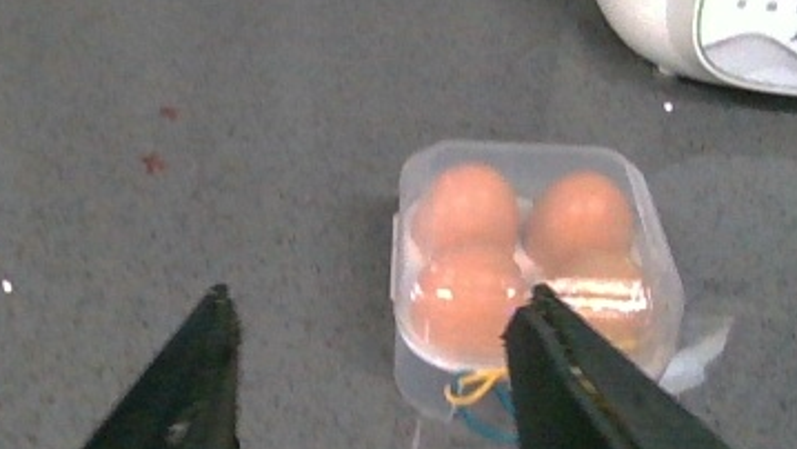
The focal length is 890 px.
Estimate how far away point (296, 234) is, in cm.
41.4
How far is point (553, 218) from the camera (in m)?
0.346
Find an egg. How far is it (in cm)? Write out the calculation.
Location: (582, 216)
Endpoints: (526, 232), (629, 204)
Size in pixels = sqrt((629 - 526)^2 + (232 - 204)^2) = 107 px
Actual size: about 4.1 cm
Distance from the camera = focal length * actual size / size in pixels = 890 * 4.1 / 107 = 34.1 cm
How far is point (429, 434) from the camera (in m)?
0.325
